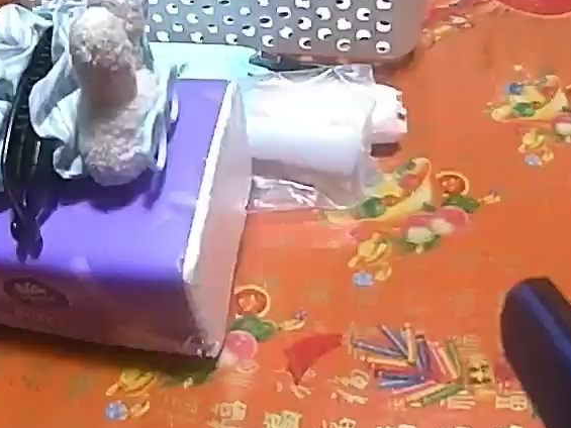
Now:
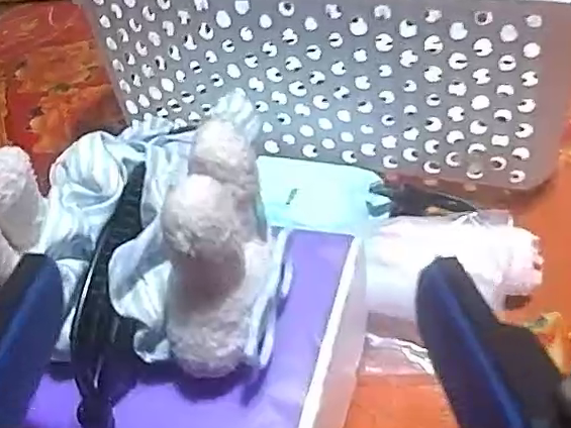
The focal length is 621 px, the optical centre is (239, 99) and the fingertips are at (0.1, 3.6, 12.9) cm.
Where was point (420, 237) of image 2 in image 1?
[294, 89]
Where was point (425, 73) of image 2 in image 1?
out of view
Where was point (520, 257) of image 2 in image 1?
[385, 108]
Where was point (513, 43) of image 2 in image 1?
out of view
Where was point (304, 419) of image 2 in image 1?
[197, 217]
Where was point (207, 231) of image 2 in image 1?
[104, 44]
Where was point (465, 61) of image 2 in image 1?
out of view
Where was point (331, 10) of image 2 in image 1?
out of view
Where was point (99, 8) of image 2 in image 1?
out of view
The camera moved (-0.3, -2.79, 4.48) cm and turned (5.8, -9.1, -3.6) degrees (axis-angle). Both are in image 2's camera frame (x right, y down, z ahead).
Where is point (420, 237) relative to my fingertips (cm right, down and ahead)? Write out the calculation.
In image 1: (294, 89)
Lens distortion: too large to triangulate
Depth by eye ≈ 25.5 cm
Right of the camera ≈ 7.8 cm
Down from the camera ≈ 6.0 cm
Offset = (right, down, depth) - fingertips = (7.8, 6.0, 25.5) - (0.1, 3.6, 12.9) = (7.7, 2.4, 12.6) cm
Would closing now pinch that exact spot? no
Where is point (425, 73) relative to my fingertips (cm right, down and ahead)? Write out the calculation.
In image 1: out of view, so can't triangulate
Depth by eye ≈ 28.1 cm
Right of the camera ≈ 8.7 cm
Down from the camera ≈ -1.2 cm
Offset = (right, down, depth) - fingertips = (8.7, -1.2, 28.1) - (0.1, 3.6, 12.9) = (8.6, -4.8, 15.2) cm
Would closing now pinch that exact spot? no
